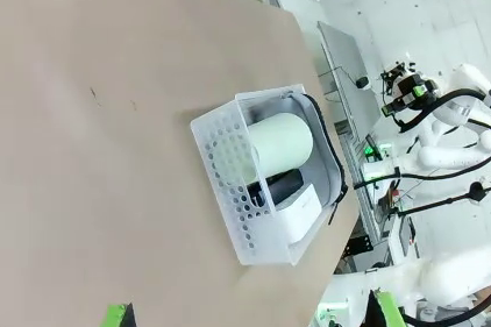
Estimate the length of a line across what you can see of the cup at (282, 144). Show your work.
Actual size ≈ 7.6 cm
Endpoints: (273, 116), (290, 169)
Size in the image = √((290 − 273)² + (169 − 116)²) = 56 px
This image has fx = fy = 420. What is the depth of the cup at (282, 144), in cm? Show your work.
Depth = focal length × actual size ÷ size in the image = 420 × 7.6 ÷ 56 = 57.0 cm
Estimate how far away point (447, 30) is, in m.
2.825
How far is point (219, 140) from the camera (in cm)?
49.4
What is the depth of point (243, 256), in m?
0.528
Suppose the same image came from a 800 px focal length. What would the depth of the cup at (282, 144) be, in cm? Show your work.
Depth = focal length × actual size ÷ size in the image = 800 × 7.6 ÷ 56 = 108.6 cm
